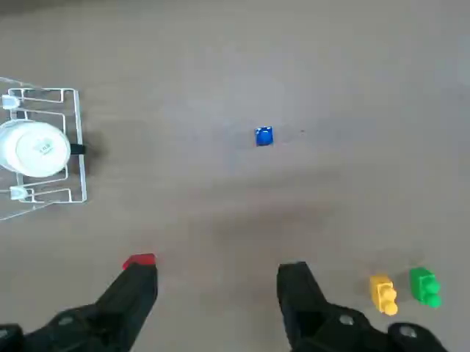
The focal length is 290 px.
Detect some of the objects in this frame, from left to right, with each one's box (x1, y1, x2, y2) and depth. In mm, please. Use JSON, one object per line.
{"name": "white wire rack", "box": [0, 77, 87, 221], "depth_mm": 559}
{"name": "white cup", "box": [0, 120, 71, 177], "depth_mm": 431}
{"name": "red block", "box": [123, 254, 156, 270], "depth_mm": 586}
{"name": "blue cube", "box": [255, 126, 273, 146], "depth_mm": 531}
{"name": "yellow toy brick", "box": [370, 275, 398, 316], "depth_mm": 566}
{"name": "green toy brick", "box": [409, 268, 441, 308], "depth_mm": 567}

